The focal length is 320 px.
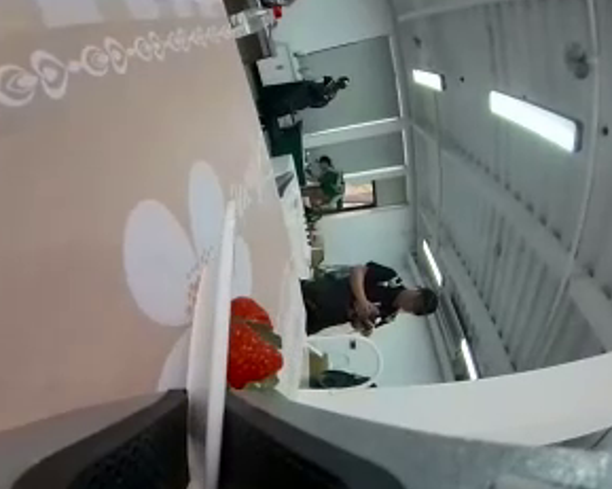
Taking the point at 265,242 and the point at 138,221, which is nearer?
the point at 138,221

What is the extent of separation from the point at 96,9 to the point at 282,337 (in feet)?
1.28

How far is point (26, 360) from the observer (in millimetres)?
72

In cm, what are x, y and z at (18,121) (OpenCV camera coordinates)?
(-9.5, -4.4, 7.5)

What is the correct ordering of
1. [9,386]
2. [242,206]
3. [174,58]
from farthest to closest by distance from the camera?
1. [242,206]
2. [174,58]
3. [9,386]

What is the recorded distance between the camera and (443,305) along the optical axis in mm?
5525

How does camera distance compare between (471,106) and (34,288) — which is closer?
(34,288)

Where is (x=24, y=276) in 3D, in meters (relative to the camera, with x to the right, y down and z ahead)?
(-0.088, 0.011, 0.076)

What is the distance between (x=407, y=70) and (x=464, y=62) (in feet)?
6.27

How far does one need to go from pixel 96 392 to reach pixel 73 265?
0.173 feet

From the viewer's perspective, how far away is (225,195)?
26.6 cm

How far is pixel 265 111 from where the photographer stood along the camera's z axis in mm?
4195

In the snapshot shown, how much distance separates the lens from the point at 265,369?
14.8 centimetres

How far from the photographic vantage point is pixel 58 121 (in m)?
0.09

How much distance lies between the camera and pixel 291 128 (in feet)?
16.62

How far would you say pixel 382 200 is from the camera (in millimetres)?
5927

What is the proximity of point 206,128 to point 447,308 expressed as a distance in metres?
5.84

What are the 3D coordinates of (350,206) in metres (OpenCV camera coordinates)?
(0.813, -0.686, 5.977)

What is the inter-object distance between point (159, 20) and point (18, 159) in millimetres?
172

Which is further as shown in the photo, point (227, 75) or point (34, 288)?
point (227, 75)

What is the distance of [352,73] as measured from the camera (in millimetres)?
5608

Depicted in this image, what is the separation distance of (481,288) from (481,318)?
1.363 feet

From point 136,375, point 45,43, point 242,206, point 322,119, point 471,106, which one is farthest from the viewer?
point 322,119
